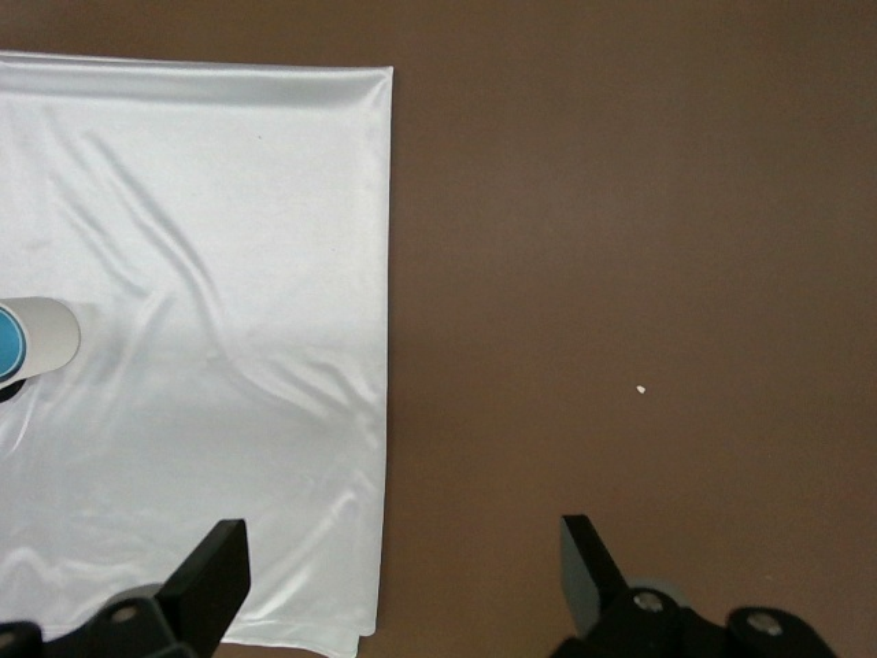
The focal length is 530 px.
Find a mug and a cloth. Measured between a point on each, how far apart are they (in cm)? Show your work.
Mug: pixel (48, 336), depth ≈ 56.9 cm
Cloth: pixel (206, 247), depth ≈ 60.8 cm
Difference across the image ≈ 18.5 cm
Depth difference = 60.8 - 56.9 = 3.9 cm
Straight-line distance = √(difference across the image² + depth difference²) = √(18.5² + 3.9²) = 18.9 cm
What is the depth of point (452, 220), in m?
0.605
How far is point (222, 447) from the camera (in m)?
0.638
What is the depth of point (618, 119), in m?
0.591
